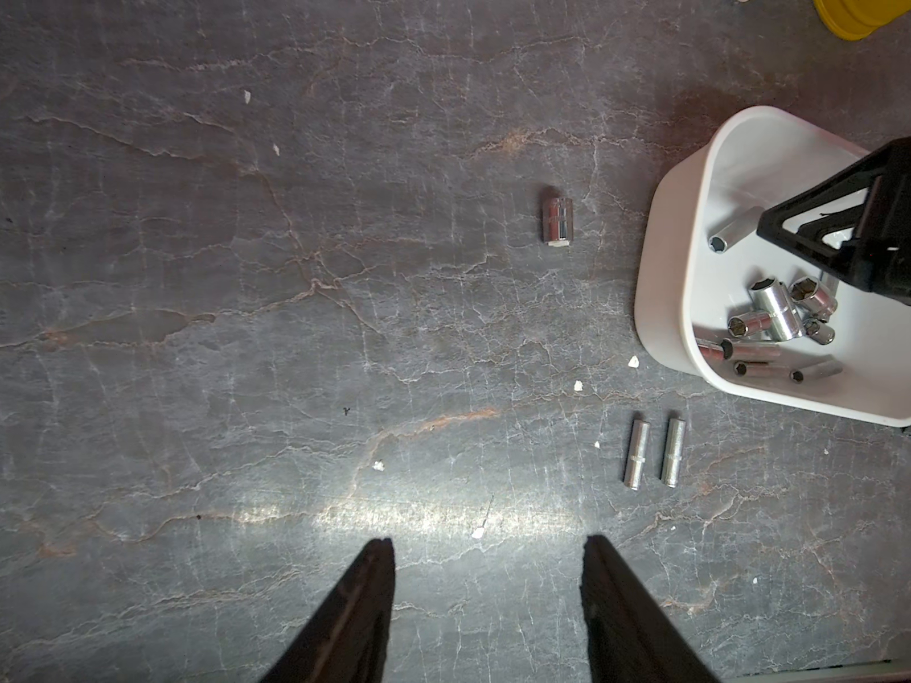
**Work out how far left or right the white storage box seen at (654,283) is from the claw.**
right: 11.1cm

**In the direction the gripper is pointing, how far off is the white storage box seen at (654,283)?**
18.0cm

